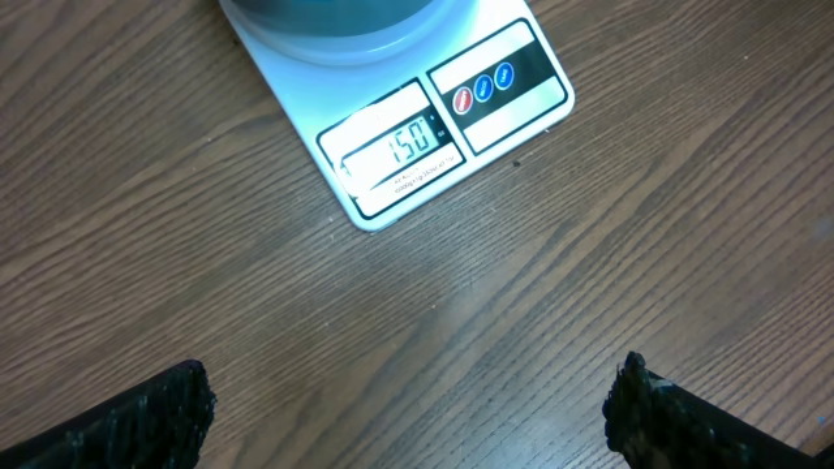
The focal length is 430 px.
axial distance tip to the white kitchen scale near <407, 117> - 176 millimeters
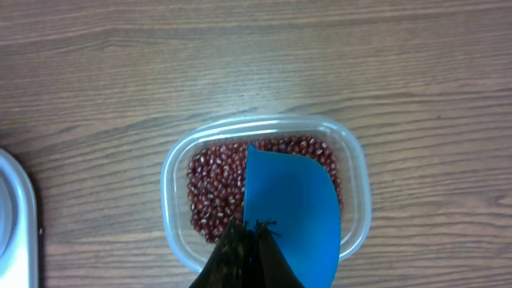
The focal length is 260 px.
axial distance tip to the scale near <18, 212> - 122 millimeters
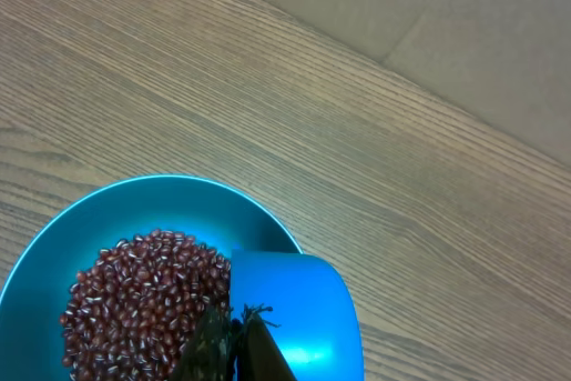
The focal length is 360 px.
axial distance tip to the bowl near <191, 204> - 136 millimeters
